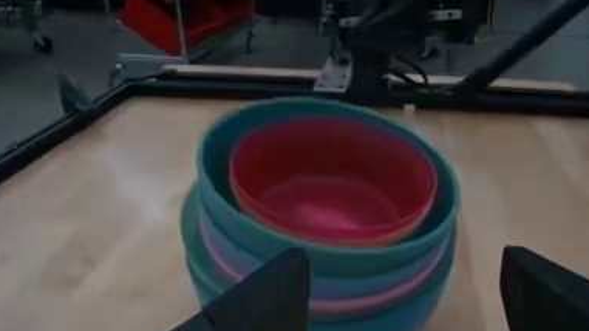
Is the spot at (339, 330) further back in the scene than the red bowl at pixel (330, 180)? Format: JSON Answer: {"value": false}
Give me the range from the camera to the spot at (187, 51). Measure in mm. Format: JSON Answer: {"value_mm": 2995}
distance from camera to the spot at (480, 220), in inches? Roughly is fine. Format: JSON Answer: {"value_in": 18}
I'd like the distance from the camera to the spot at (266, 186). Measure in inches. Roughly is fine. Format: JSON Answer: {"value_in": 13}
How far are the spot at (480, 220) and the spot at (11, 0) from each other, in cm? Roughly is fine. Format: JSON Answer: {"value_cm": 391}
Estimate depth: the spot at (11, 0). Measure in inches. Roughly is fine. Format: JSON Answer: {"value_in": 142}
